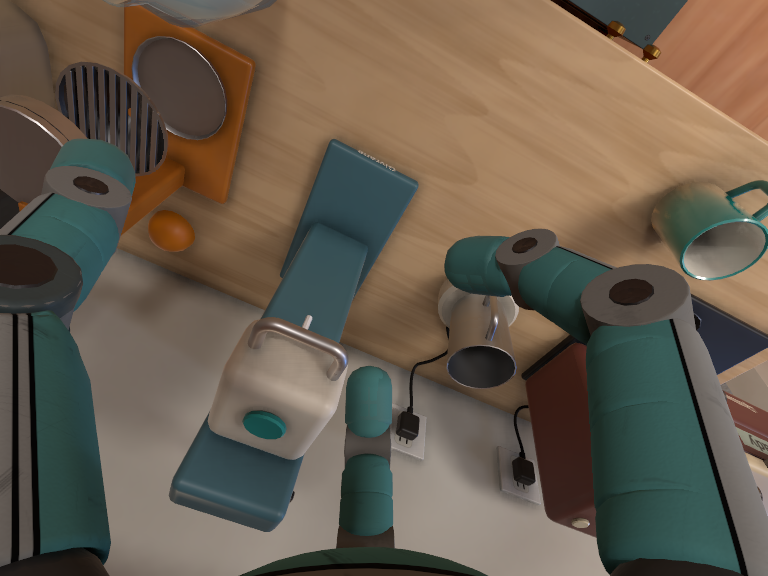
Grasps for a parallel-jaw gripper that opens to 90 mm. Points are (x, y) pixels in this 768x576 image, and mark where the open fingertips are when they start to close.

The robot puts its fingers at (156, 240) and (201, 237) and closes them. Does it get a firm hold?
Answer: Yes

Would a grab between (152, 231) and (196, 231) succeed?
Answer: Yes

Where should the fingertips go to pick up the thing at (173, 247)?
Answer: [[152, 208], [187, 252]]

